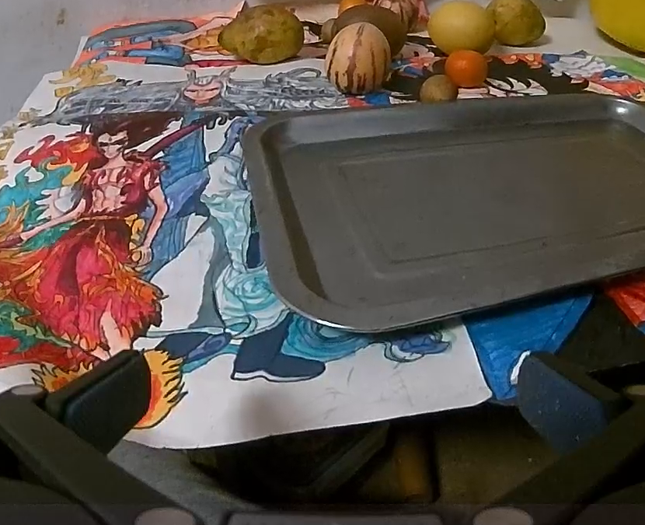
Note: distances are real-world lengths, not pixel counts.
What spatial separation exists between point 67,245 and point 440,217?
19.2 cm

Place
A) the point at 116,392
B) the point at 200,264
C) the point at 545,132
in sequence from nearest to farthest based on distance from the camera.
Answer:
the point at 116,392 → the point at 200,264 → the point at 545,132

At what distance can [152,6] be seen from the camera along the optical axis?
22.61 inches

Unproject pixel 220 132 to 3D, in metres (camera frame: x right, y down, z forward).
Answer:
(-0.065, -0.082, 0.356)

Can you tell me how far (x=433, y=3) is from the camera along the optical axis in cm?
61.2

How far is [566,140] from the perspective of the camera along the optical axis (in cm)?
36.1

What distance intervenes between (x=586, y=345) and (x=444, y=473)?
0.254ft

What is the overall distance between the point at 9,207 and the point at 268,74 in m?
0.237

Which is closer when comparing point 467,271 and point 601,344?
point 601,344

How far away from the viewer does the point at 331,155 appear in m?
0.344

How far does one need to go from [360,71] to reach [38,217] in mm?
246

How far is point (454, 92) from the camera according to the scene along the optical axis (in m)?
0.400

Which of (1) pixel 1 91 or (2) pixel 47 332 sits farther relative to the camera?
(1) pixel 1 91

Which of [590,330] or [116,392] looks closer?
[116,392]

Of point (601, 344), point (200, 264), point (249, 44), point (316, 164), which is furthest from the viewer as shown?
point (249, 44)

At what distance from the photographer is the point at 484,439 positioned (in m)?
0.193

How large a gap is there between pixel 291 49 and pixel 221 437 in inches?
14.51

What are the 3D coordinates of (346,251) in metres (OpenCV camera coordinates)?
(0.011, -0.005, 0.267)

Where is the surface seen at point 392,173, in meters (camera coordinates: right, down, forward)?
(0.040, -0.051, 0.326)

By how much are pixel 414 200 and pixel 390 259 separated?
0.180 feet

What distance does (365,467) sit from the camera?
0.618 ft

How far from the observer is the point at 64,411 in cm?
10.0

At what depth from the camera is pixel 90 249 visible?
27.4 centimetres
